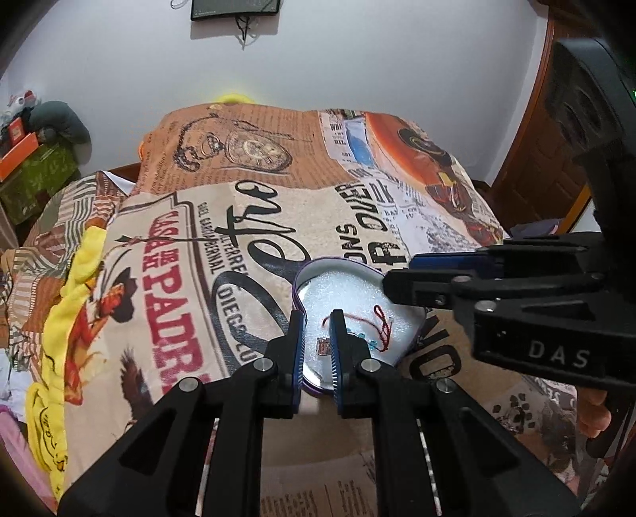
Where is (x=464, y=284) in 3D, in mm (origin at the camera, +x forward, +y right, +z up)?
(81, 56, -11)

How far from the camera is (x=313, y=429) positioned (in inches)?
5.39

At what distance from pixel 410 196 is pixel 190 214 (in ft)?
1.091

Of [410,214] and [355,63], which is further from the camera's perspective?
[355,63]

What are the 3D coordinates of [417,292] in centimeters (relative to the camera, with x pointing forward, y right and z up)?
(10.8, 4.7, -1.7)

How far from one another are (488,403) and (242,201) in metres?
0.334

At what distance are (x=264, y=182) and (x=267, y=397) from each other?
318mm

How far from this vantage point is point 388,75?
1045mm

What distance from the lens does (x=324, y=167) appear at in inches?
17.25

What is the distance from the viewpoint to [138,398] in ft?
0.386

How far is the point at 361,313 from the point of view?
173 mm

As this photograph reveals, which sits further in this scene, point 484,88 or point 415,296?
point 484,88

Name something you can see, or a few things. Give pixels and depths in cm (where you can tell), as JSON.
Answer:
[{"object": "small ring", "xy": [323, 347]}, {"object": "newspaper-print bedspread", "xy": [239, 239], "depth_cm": 23.5}, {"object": "wooden door", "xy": [557, 159]}, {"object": "purple heart-shaped tin", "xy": [302, 278], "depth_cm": 18.3}]

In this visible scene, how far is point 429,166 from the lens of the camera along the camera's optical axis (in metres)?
0.518

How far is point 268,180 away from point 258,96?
994mm

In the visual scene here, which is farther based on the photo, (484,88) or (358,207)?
(484,88)

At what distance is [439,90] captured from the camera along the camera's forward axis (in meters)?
1.133

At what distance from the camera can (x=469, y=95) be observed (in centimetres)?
115.9
